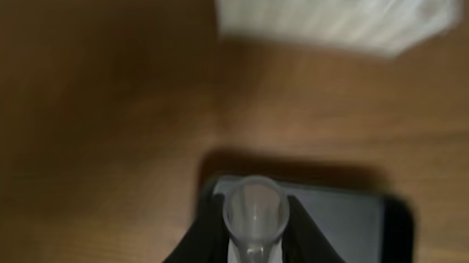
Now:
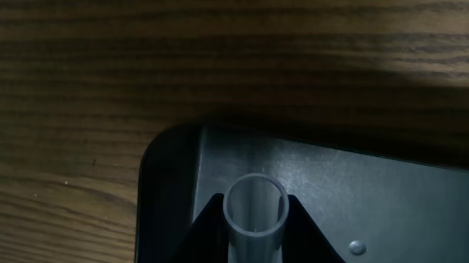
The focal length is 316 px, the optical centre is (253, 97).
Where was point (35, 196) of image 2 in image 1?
[112, 237]
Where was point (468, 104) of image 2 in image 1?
[336, 167]
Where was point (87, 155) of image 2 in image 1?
[148, 208]
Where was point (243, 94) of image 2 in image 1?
[234, 168]
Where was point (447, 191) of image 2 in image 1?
[334, 212]
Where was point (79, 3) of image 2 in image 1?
[154, 127]
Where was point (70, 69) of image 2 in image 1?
[145, 160]
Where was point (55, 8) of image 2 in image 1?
[142, 130]
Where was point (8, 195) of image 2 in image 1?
[94, 238]
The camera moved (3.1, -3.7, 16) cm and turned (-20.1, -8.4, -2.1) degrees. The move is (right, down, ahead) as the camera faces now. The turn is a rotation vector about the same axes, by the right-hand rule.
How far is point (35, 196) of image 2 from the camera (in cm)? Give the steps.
Same point in image 1: (112, 237)
Lens distortion: small
Corrected for the turn = (112, 237) rotated by (20.1, 8.4, 2.1) degrees = (171, 111)
Parallax in x = 171 − 35 = 136 px
Pixels from centre = 171 − 253 = -82 px
Depth = (focal length × move right − pixels from centre × move ahead) / parallax = (316 × 3.1 − (-82) × 16) / 136 = (979.6 − (-1312)) / 136 = 2291.6 / 136 = 16.8 cm
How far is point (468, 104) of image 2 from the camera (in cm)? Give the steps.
Same point in image 1: (336, 167)
Lens distortion: small
Corrected for the turn = (336, 167) rotated by (20.1, 8.4, 2.1) degrees = (386, 59)
Parallax in x = 386 − 468 = -82 px
Pixels from centre = 386 − 253 = 133 px
Depth = (focal length × move right − pixels from centre × move ahead) / parallax = (316 × 3.1 − 133 × 16) / (-82) = (979.6 − 2128) / (-82) = -1148.4 / (-82) = 14.0 cm
